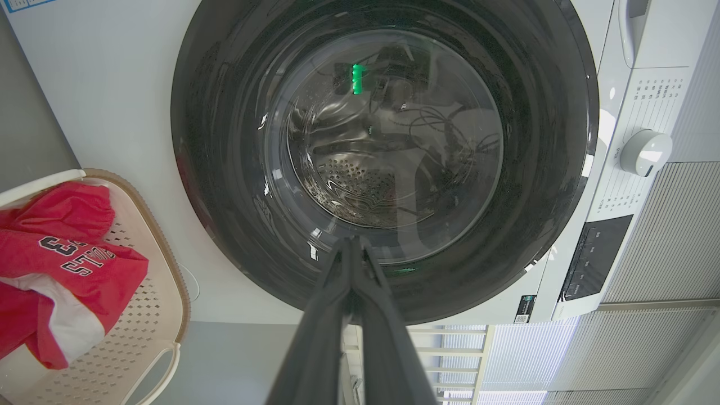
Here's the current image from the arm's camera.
So how far is the point at (x=278, y=225) from the point at (x=248, y=103)?
(A) 0.157 meters
(B) 0.410 meters
(C) 0.254 meters
(D) 0.663 meters
Answer: (A)
Which one's further back, the point at (x=655, y=90) or the point at (x=520, y=314)?
(A) the point at (x=520, y=314)
(B) the point at (x=655, y=90)
Answer: (A)
Tell me the distance from the camera to the point at (x=248, y=103).
(A) 0.500 meters
(B) 0.099 meters
(C) 0.291 meters
(D) 0.169 meters
Answer: (C)
